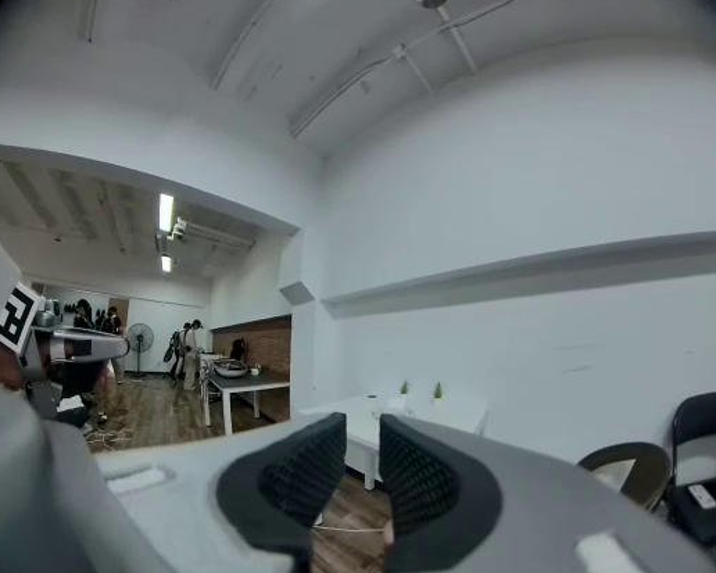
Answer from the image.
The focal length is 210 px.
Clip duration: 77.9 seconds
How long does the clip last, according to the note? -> The clip lasts 77.9 seconds.
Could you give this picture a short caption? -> Gripper's view of a white-walled workspace
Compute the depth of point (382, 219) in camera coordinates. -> 1.48 m
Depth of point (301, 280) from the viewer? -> 1.72 m
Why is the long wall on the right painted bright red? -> It isn't red; the wall on the right is white.
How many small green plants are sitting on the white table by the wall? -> There are two small green plants on the white table.
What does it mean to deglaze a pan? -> Loosening browned bits with liquid
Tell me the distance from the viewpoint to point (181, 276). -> 5.42 m
